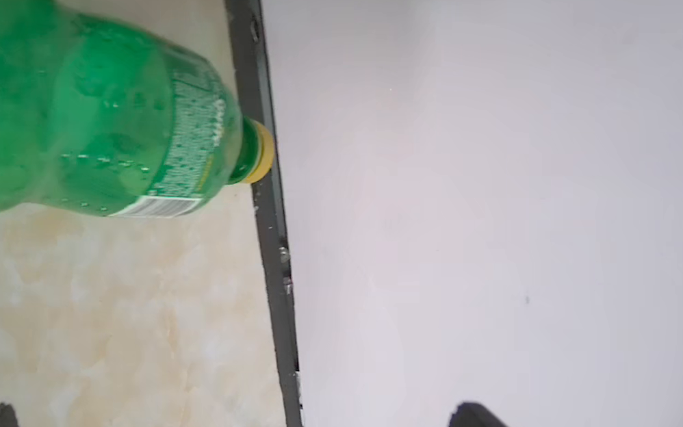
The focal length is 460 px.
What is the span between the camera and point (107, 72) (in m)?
0.11

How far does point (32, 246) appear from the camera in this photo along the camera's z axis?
161 mm

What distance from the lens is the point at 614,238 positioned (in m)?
0.23

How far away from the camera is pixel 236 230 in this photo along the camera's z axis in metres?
0.27

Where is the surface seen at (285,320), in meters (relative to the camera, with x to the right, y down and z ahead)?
(-0.046, 0.077, 0.365)

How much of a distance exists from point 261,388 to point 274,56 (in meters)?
0.22

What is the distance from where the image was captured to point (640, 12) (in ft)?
0.60

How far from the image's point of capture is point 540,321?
0.893ft

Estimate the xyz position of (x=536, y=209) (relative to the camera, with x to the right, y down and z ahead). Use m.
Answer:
(0.085, -0.003, 0.241)

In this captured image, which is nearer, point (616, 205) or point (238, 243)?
point (616, 205)

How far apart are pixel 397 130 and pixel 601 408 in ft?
0.55

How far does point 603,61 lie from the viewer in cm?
19.6

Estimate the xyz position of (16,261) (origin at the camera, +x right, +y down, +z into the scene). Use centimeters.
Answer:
(-12.6, 1.8, 15.7)

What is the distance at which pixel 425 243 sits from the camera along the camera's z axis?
28.4 cm

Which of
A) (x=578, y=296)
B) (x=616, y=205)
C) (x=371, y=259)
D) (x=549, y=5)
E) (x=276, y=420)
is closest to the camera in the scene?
(x=549, y=5)

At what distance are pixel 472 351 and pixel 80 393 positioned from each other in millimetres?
222

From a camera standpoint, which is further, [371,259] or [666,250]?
[371,259]

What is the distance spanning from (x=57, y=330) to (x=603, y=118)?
238 mm

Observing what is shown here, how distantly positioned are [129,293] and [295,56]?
0.15 m

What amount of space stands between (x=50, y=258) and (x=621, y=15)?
0.23 meters

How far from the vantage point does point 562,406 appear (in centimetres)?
29.5

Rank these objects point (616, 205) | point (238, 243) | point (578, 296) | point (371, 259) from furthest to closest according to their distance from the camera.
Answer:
point (371, 259)
point (238, 243)
point (578, 296)
point (616, 205)

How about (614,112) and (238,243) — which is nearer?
(614,112)
